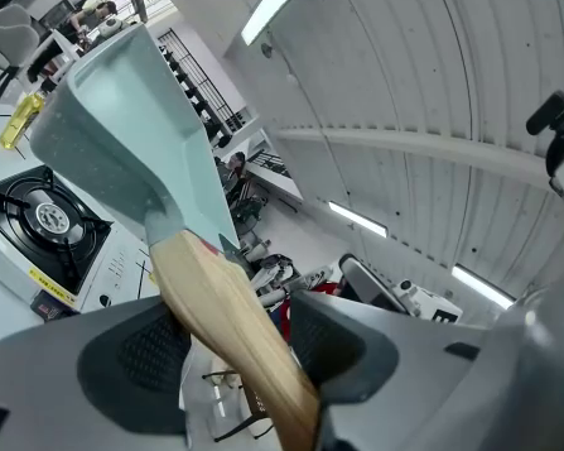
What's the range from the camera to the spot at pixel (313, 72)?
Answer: 2.01 m
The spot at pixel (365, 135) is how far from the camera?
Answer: 2.09 m
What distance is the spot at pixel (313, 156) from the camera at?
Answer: 3.62 m
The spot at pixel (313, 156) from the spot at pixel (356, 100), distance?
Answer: 1.72 m
